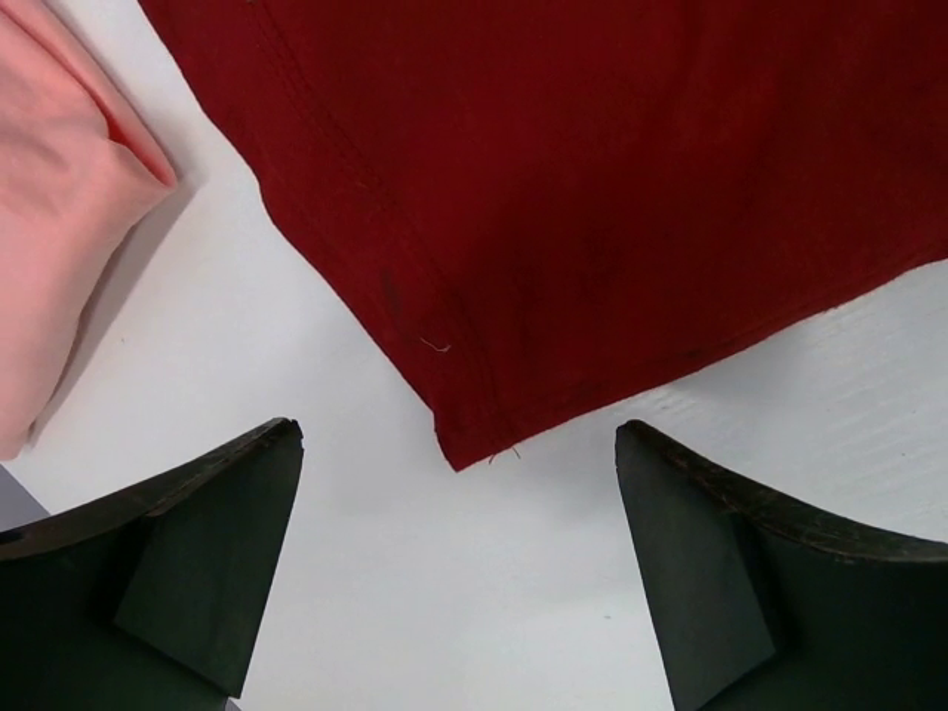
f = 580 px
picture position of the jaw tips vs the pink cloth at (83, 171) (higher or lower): Lower.
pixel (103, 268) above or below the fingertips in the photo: Above.
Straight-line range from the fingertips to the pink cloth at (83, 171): 0.135 meters.
